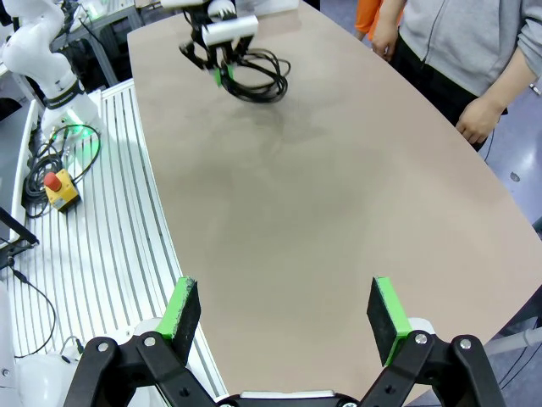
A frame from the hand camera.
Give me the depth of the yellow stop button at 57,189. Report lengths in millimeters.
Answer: 623
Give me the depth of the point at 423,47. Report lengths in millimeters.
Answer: 650
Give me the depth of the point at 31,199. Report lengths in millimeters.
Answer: 689
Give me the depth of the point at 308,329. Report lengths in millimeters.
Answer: 387
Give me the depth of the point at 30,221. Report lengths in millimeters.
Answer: 664
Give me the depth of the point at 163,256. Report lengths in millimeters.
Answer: 606
